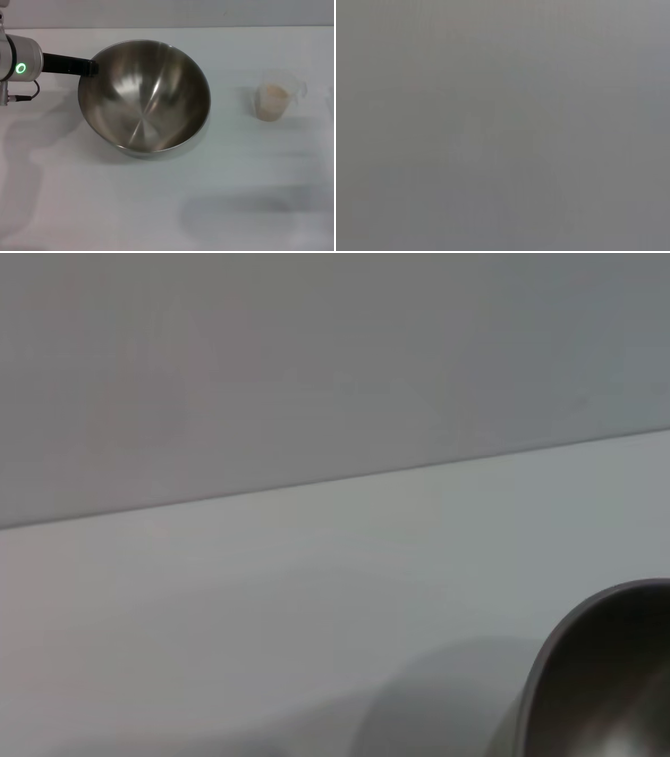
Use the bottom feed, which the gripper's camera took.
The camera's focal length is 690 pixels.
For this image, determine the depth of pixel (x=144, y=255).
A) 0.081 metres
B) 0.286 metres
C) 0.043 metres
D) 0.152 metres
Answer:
B)
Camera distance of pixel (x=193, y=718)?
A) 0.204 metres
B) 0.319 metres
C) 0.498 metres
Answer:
B)
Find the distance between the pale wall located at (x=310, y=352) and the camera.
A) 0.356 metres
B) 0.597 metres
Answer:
A)
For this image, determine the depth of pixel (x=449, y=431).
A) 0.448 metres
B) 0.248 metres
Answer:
A)
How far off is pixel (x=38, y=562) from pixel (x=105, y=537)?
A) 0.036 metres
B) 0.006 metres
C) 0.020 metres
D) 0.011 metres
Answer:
A)
